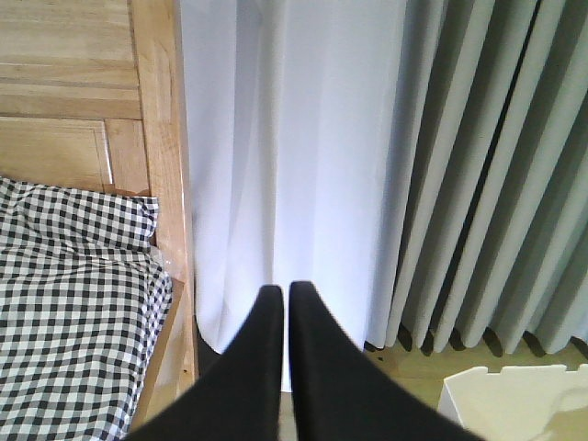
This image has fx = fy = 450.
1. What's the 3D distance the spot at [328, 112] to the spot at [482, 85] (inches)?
around 13.5 inches
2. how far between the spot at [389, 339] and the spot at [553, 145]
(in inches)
around 25.0 inches
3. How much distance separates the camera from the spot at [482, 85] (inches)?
around 37.2 inches
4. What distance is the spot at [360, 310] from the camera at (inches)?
around 44.3 inches
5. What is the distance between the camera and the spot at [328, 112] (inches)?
around 33.9 inches
